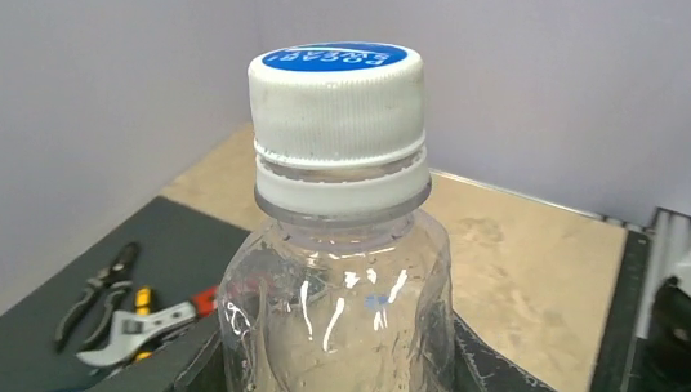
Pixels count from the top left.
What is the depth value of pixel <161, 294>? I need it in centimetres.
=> Roughly 69.0cm
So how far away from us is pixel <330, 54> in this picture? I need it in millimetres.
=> Roughly 98mm
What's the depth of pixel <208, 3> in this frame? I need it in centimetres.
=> Roughly 89.8cm
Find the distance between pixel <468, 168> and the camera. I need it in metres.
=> Roughly 0.960m
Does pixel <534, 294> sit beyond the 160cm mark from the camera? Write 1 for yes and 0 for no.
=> 0
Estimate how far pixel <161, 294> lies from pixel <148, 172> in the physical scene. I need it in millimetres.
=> Roughly 258mm
